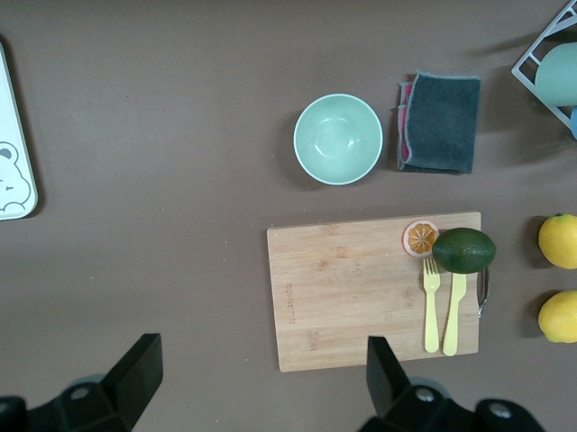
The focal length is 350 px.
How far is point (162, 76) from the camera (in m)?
0.495
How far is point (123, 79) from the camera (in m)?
0.495
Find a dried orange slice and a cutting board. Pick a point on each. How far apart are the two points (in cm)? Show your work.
Dried orange slice: at (419, 236), depth ≈ 52.6 cm
Cutting board: at (345, 279), depth ≈ 53.9 cm
Gap in the image plane ≈ 12.9 cm
Depth gap = 53.9 - 52.6 = 1.3 cm
Straight-line distance = sqrt(gap in the image plane^2 + depth gap^2) = sqrt(12.9^2 + 1.3^2) = 13.0 cm
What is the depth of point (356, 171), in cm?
48.4
